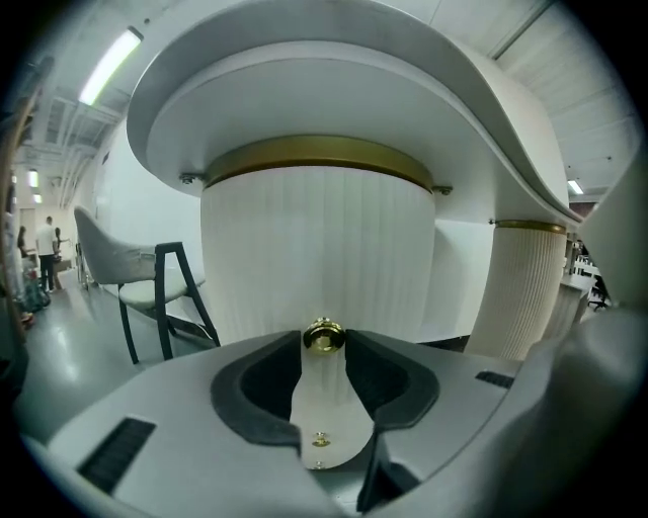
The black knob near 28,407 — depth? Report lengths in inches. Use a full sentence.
I can't see the black knob here.
Tell me the distance from the viewpoint to the spot at 455,176. Report lengths in inches. Use a full sentence.
Relative to the camera, the spot at 455,176 sits at a depth of 5.2 in.
Tell me if the spot at 298,186 is nearer to the camera than 7 in. Write 1 for yes and 0 for no.
1
Does the photo show a brass knob? Write 1 for yes and 0 for no.
1
